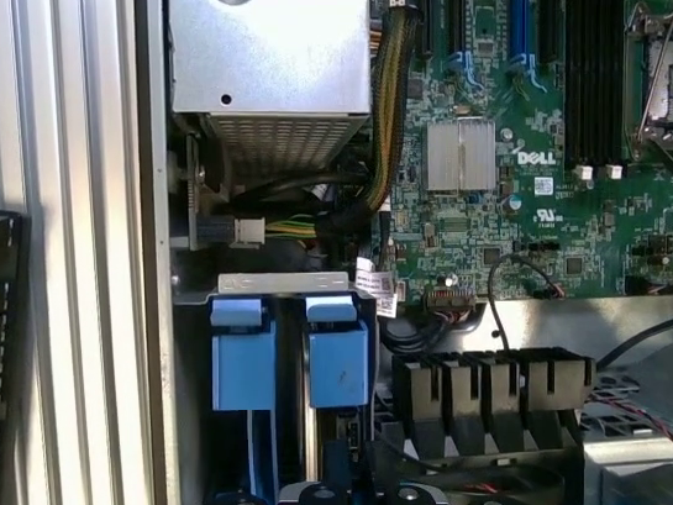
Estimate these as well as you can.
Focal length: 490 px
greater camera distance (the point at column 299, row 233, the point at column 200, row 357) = the point at column 299, row 233
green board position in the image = column 516, row 201
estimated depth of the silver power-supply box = 15.1 cm
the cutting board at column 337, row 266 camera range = can't see any cutting board
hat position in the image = not visible
